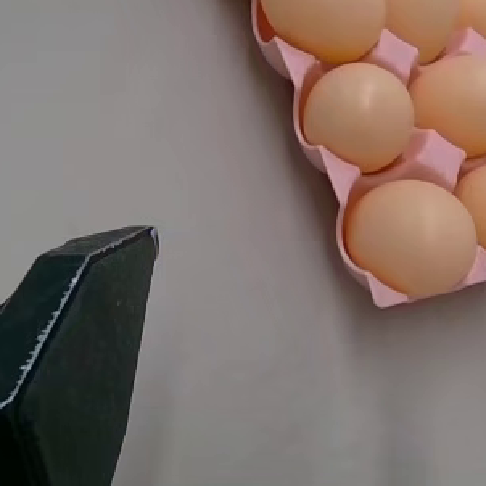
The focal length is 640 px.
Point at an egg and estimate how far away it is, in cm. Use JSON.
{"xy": [411, 235], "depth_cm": 20.1}
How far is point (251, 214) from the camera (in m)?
0.221
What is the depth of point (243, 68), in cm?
25.7
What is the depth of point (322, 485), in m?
0.180
